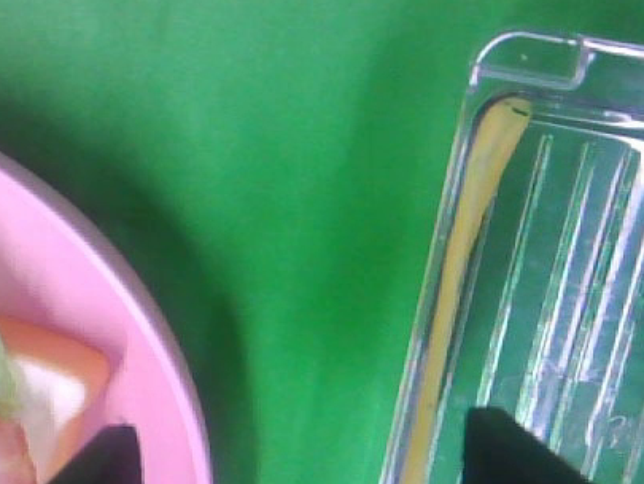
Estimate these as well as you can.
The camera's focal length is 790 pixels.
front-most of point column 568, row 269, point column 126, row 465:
point column 126, row 465
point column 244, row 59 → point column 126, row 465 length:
133 millimetres
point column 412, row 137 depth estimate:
215 millimetres
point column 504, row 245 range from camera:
219 millimetres
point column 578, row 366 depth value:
224 millimetres
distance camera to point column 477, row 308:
222 millimetres
